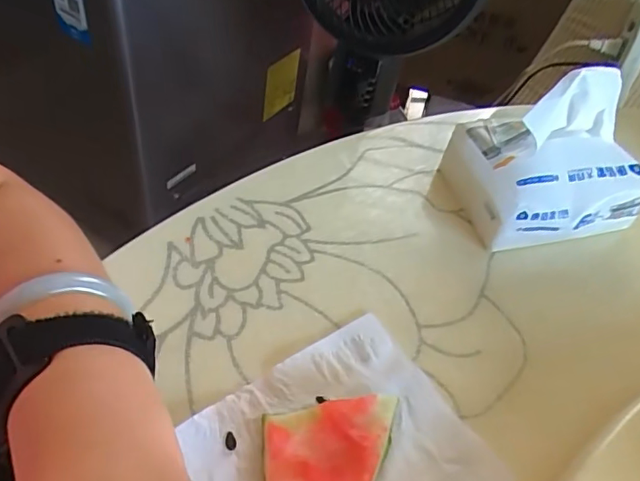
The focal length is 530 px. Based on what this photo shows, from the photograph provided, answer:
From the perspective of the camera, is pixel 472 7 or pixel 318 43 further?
pixel 318 43

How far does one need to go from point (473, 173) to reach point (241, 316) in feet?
0.659

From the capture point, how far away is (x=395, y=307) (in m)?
0.349

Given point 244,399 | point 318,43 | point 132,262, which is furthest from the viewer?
point 318,43

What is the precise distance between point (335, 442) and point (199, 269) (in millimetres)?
142

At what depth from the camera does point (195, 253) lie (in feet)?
1.166

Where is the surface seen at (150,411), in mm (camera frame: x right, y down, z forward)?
(-62, 63, 197)

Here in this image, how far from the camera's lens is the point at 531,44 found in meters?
1.016

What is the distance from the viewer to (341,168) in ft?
1.397

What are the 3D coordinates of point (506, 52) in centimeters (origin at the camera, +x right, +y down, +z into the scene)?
(36.5, -36.7, 102.8)

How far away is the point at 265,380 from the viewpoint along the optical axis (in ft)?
1.011

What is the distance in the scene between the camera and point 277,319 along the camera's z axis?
0.337 metres

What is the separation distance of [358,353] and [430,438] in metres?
0.063

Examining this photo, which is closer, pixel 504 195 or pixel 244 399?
pixel 244 399

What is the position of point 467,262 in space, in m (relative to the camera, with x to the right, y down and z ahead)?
(0.108, 0.016, 0.386)

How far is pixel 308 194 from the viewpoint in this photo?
0.405 m

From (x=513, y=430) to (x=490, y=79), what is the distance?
36.55 inches

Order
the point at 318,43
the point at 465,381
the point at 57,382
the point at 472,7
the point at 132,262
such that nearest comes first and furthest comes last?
the point at 57,382
the point at 465,381
the point at 132,262
the point at 472,7
the point at 318,43

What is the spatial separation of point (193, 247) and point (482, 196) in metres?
0.211

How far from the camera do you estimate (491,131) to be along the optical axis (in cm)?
39.8

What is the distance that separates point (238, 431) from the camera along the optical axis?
0.935 ft

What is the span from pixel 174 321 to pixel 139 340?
9.0 cm

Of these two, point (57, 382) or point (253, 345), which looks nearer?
point (57, 382)
